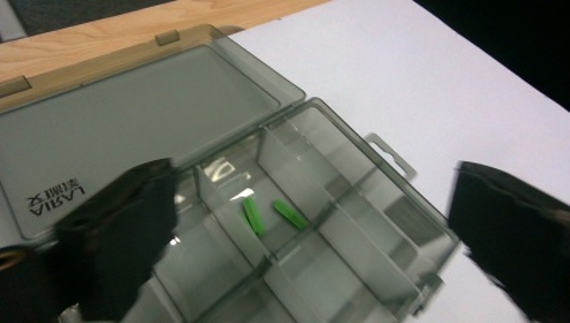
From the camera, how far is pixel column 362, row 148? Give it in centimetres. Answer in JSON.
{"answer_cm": 19.5}
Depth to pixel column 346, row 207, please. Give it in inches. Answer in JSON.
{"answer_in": 8.4}
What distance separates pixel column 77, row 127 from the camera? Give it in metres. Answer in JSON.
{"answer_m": 0.198}
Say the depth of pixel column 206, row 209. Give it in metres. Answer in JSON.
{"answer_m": 0.190}
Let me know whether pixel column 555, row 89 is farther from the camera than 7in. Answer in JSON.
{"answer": true}
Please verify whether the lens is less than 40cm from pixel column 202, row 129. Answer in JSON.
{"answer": true}
